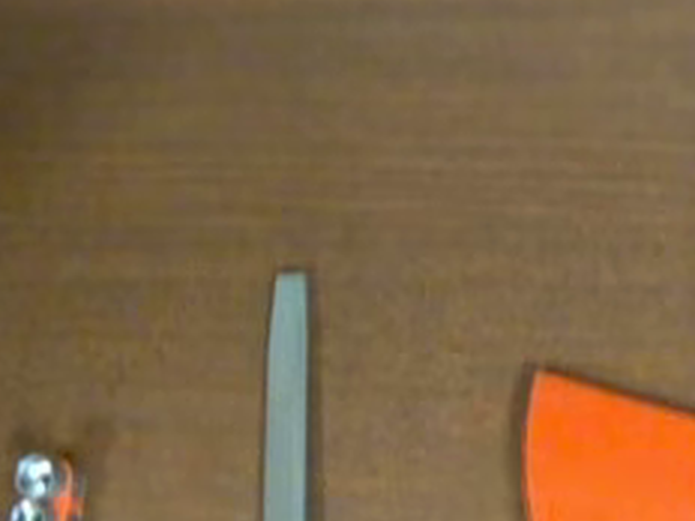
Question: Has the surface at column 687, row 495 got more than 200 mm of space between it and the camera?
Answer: yes

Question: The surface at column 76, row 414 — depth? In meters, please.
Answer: Its depth is about 0.407 m.

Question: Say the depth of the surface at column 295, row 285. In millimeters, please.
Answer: 398 mm.

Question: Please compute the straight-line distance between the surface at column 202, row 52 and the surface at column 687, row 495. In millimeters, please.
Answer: Roughly 278 mm in a straight line.

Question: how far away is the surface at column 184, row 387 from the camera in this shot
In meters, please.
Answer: Somewhere near 0.398 m.

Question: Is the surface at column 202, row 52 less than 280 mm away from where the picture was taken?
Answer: no

